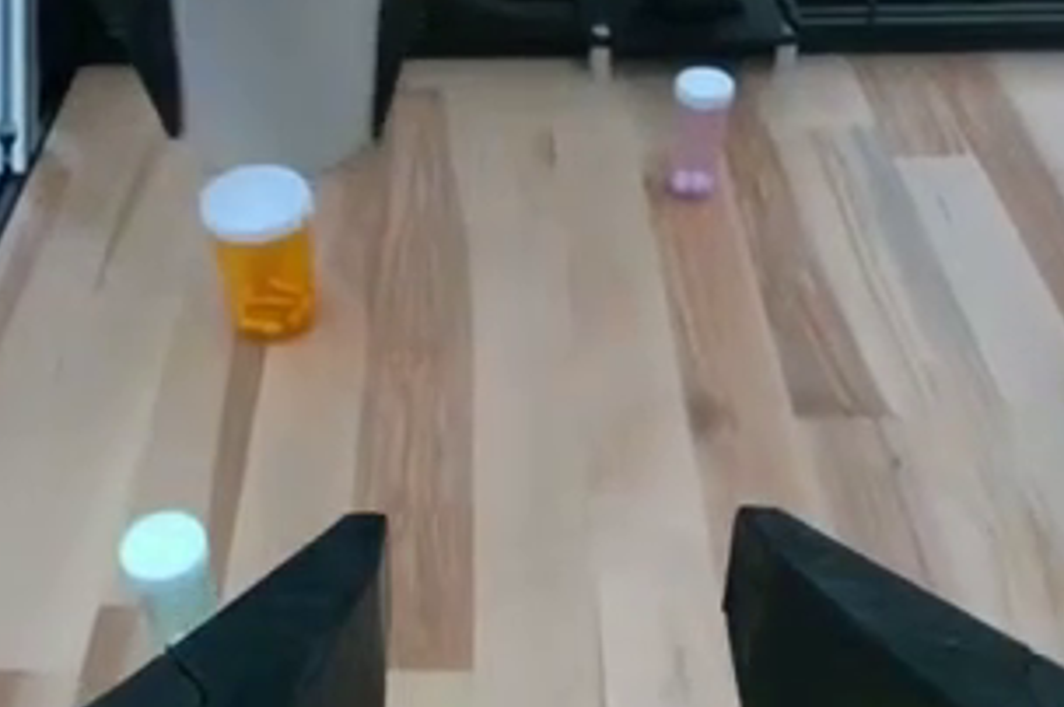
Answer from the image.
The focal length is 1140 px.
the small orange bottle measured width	3.8cm.
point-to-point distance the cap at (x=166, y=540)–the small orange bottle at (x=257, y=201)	16.7cm.
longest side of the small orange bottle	7.3cm.
